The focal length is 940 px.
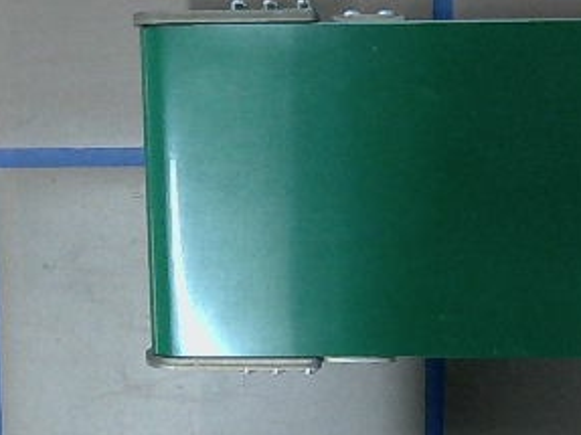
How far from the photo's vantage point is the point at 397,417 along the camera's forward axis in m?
0.503

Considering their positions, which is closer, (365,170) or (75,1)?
(365,170)

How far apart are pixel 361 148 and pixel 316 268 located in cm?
5.7

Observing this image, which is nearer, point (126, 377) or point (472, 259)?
point (472, 259)

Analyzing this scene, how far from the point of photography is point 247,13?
411mm

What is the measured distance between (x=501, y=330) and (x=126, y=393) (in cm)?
21.1

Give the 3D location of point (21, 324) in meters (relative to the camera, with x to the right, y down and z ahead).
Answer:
(-0.145, 0.058, 0.512)

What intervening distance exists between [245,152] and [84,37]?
0.428 ft

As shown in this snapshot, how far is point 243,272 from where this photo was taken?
42.5 cm

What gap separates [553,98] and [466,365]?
0.161m

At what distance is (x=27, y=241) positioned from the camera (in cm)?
50.6

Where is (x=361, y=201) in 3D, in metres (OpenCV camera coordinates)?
(0.032, -0.007, 0.417)

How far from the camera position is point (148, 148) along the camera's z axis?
1.395ft

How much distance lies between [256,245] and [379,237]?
0.183 ft

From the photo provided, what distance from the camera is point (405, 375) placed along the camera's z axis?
0.500m

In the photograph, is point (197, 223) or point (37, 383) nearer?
point (197, 223)

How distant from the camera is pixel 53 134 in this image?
0.498 meters

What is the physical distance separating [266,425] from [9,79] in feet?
0.751

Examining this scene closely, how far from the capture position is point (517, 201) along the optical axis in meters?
0.412

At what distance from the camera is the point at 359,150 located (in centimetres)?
41.5

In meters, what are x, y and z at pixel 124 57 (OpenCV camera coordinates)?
(-0.086, -0.083, 0.490)
